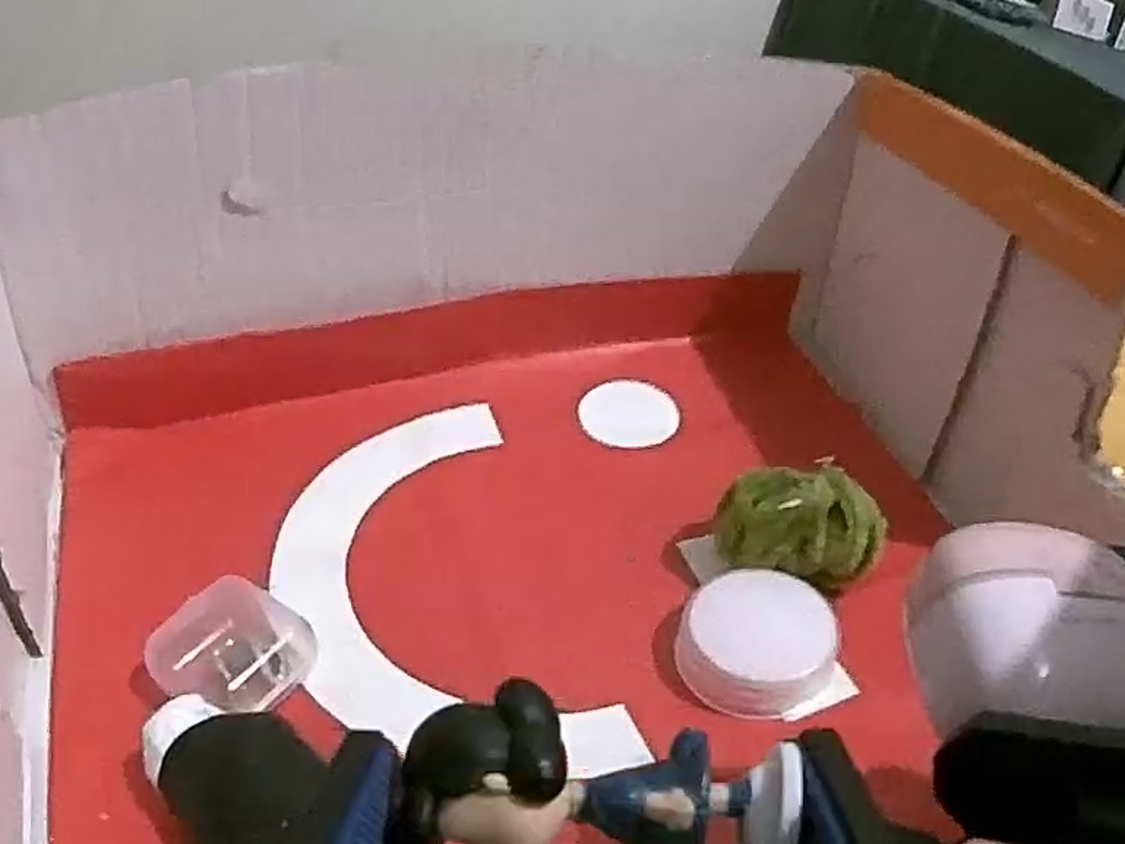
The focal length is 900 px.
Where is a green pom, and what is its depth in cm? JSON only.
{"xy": [819, 527], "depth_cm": 22.4}
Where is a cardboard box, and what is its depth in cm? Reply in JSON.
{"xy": [120, 275], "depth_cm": 22.9}
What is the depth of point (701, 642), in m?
0.21
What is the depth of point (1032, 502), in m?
0.24
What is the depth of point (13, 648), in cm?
18.8
